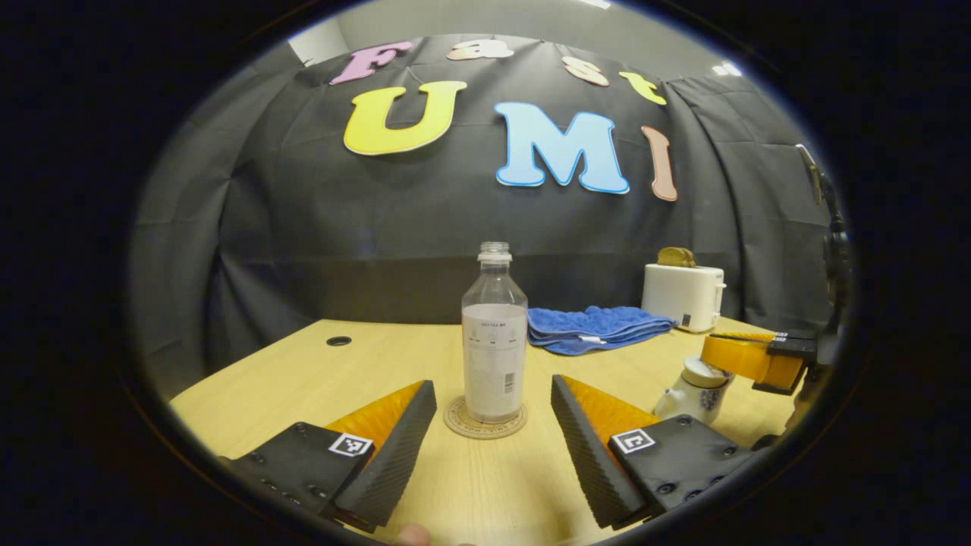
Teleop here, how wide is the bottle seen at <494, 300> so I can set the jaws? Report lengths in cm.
roughly 5.7 cm
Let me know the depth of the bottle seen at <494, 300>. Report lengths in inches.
8.1 in or so.
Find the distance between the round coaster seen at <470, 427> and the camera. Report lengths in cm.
I'd say 21.3 cm.
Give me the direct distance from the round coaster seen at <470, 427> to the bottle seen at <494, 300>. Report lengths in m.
Best guess: 0.162 m.
